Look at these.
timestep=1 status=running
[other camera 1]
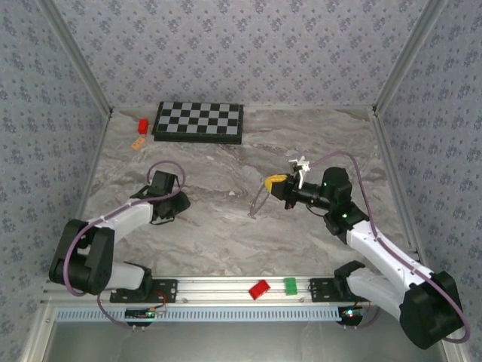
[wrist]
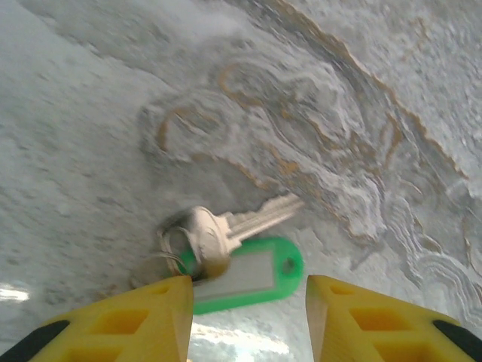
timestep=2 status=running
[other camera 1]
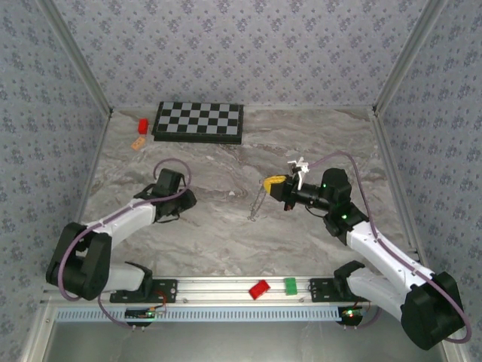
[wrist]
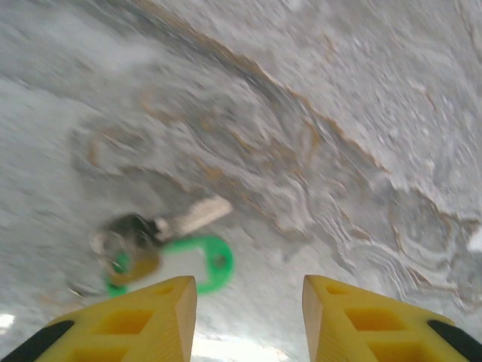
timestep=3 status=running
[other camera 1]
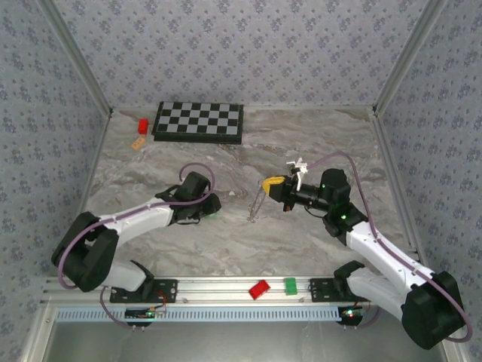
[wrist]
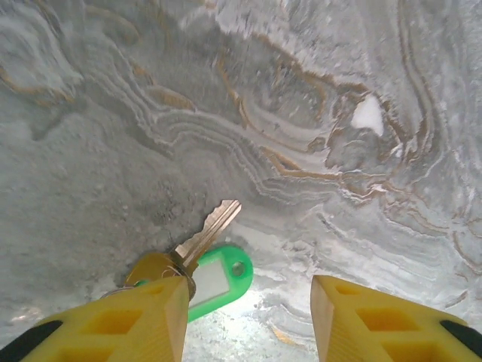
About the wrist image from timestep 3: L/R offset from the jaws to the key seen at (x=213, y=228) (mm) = 14 to the left
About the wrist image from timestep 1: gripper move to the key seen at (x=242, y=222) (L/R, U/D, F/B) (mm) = 2 to the left, then 14 up, then 18 forward
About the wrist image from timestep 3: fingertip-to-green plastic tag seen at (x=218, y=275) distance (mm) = 26
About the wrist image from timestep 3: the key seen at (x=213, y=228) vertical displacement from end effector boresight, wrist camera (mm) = 6 up
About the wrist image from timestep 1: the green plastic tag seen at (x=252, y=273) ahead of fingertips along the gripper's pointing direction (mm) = 11
